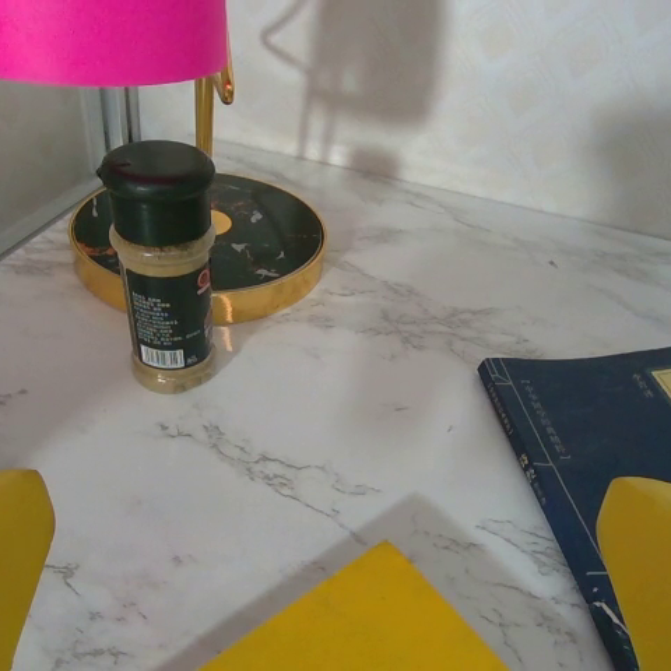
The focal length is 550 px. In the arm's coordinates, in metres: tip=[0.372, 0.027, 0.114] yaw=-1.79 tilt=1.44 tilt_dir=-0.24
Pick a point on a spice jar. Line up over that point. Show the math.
Spice jar: pixel (161, 273)
Where the gripper would land: below the picture
Gap right in the picture ≈ -0.060 m
Gap up in the picture ≈ 0.124 m
Picture right, in the arm's axes = (cos(yaw), sin(yaw)) = (cos(-1.79), sin(-1.79)) = (-0.217, -0.976)
Picture up, in the arm's axes = (-sin(yaw), cos(yaw)) = (0.976, -0.217)
Move = gap right × picture right + gap up × picture up = -0.060 × (-0.217, -0.976) + 0.124 × (0.976, -0.217) = (0.134, 0.032) m
Goal = tip + move = (0.372, 0.027) + (0.134, 0.032) = (0.506, 0.059) m
Distance to move = √(0.134² + 0.032²) = 0.138 m
Lined up before moving (within 0.02 m)? 0.138 ≥ 0.02, so no
